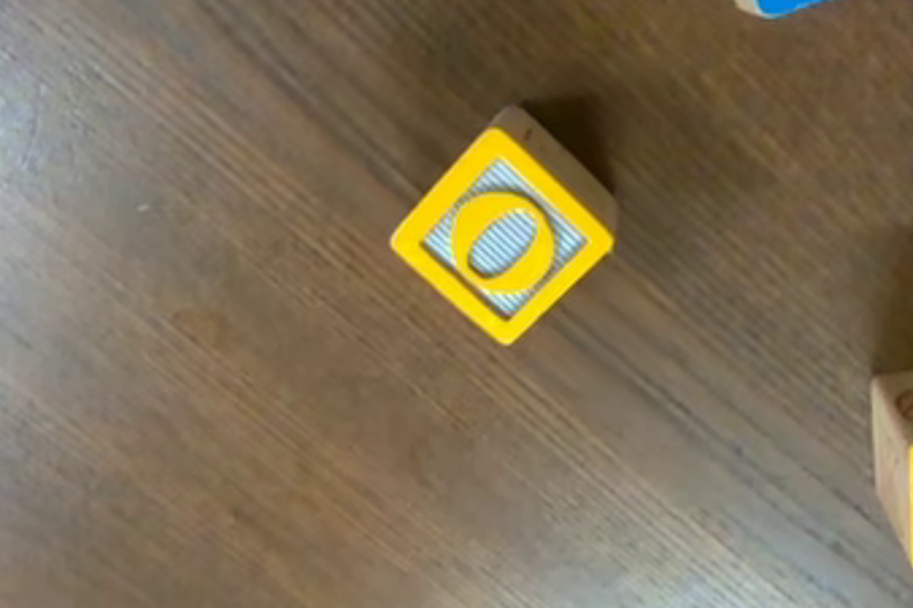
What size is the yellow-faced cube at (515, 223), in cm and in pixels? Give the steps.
Real size: about 3.5 cm
Opposite edges: (448, 295), (574, 161)
Apparent size = sqrt((574 - 448)^2 + (295 - 161)^2) = 184 px
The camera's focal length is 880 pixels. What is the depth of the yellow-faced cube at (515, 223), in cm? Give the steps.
Depth = focal length * real size / apparent size = 880 * 3.5 / 184 = 16.7 cm
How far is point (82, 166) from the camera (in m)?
0.198
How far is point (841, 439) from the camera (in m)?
0.199
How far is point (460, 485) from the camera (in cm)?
21.8
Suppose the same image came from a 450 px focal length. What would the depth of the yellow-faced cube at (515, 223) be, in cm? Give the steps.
Depth = focal length * real size / apparent size = 450 * 3.5 / 184 = 8.6 cm
